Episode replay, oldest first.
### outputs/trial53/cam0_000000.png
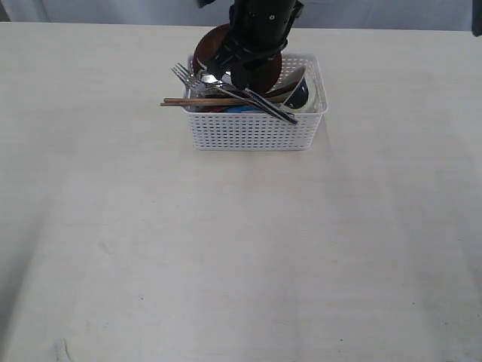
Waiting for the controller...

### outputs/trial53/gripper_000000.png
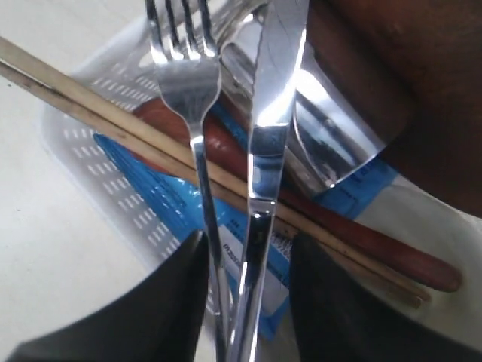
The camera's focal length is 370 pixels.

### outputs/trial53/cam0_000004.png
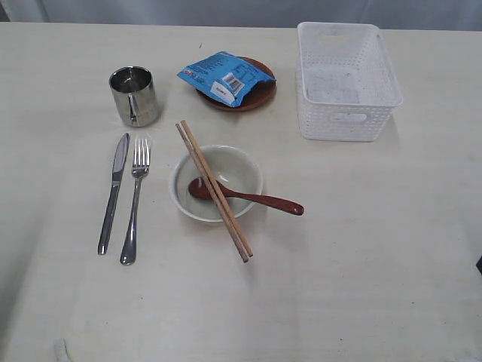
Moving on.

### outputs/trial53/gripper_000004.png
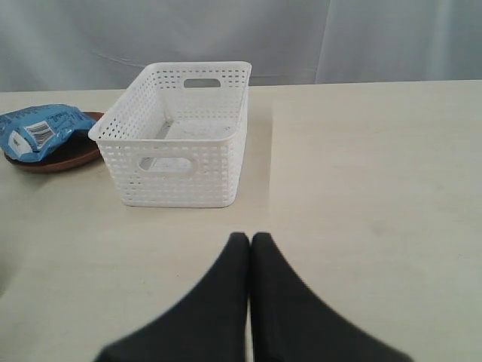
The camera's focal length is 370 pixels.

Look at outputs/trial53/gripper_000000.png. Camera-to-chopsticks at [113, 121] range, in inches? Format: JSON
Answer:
{"answer_in": 5.8}
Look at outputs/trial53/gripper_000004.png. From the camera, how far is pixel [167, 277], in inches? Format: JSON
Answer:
{"answer_in": 13.0}
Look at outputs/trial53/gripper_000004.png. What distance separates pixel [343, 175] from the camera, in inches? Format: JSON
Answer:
{"answer_in": 17.3}
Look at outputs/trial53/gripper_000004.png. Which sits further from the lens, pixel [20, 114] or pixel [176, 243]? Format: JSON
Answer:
{"answer": "pixel [20, 114]"}
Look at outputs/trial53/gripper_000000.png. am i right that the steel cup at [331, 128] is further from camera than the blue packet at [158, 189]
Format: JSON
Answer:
{"answer": false}
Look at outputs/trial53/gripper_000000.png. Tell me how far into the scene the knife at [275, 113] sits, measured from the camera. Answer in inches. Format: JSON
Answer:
{"answer_in": 4.7}
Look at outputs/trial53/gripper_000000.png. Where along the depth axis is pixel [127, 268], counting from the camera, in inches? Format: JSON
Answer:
{"answer_in": 9.5}
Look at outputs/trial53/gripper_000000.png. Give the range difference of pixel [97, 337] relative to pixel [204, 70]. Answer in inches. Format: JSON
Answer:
{"answer_in": -3.4}
